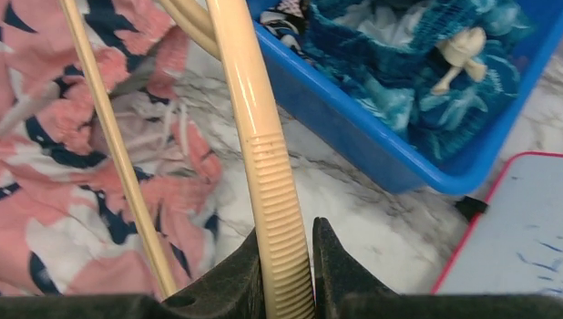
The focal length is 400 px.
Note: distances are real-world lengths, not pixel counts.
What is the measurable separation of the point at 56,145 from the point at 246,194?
0.184 meters

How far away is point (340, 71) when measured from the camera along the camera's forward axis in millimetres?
376

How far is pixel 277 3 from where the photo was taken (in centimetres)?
45.0

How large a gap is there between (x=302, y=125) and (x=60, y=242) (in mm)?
279

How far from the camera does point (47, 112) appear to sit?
364 millimetres

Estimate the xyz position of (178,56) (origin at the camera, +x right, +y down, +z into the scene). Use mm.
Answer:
(-106, -107, 424)

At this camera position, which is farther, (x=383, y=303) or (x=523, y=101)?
(x=523, y=101)

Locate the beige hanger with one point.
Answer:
[266,154]

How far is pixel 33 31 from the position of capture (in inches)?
15.95

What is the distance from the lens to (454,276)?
40.5 cm

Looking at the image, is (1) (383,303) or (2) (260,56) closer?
(1) (383,303)

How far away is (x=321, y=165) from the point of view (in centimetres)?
46.9

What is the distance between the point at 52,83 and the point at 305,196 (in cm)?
27.3

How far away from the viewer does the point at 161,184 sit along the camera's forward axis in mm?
389

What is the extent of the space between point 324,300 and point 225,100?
0.423 m

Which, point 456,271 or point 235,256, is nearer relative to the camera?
point 235,256

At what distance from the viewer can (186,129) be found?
43.7 cm

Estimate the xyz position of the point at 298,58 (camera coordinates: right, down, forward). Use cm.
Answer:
(1.6, -9.1, 36.2)
